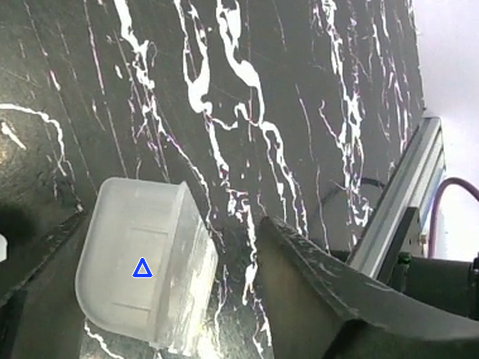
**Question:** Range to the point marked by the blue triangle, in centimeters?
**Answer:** 13 cm

